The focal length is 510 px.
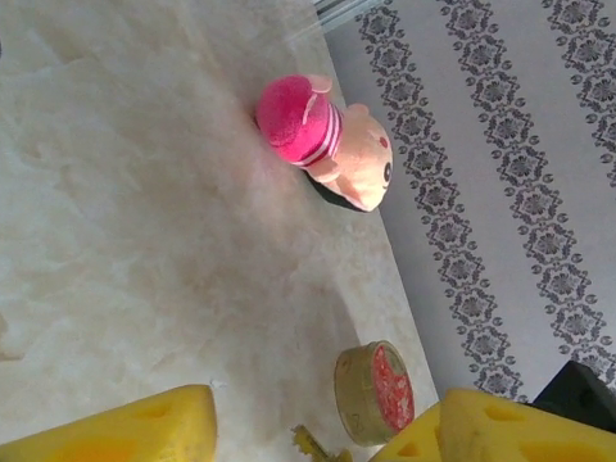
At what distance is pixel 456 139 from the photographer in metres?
0.770

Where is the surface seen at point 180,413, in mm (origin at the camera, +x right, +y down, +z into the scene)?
(-20, 28, 79)

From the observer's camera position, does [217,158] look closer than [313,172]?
Yes

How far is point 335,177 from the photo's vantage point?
0.507 metres

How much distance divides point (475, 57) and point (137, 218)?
2.009 feet

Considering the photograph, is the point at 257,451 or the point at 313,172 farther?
the point at 313,172

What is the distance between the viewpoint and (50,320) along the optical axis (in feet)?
0.854

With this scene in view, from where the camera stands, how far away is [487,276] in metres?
0.753

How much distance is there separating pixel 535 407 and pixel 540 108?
0.636m

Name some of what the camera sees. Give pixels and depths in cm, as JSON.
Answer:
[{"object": "red lid", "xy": [383, 393], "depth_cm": 47.5}]

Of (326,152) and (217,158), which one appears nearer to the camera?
(217,158)

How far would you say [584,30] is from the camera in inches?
26.84

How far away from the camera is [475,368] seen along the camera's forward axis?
761 millimetres

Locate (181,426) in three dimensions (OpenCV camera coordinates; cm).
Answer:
(-1.8, 2.9, 7.5)

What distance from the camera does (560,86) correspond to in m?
0.698

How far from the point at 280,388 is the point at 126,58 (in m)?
0.279

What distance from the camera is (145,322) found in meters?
0.312

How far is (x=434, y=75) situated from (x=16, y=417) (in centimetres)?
72.3
